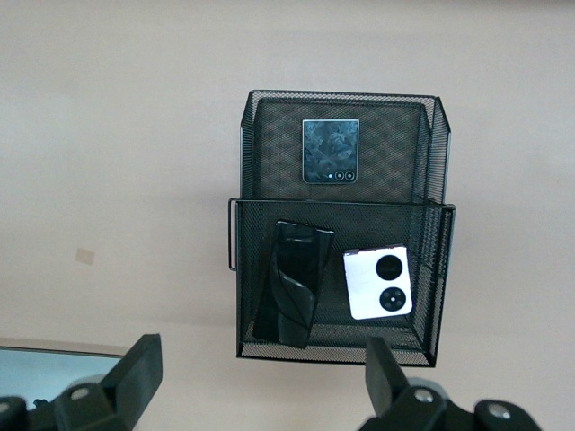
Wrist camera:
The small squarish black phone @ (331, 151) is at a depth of 49 centimetres.
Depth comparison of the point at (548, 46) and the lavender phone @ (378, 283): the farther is the point at (548, 46).
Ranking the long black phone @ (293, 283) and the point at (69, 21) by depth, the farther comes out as the point at (69, 21).
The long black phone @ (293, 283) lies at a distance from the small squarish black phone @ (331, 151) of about 19 centimetres.
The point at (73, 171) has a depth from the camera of 55 centimetres.
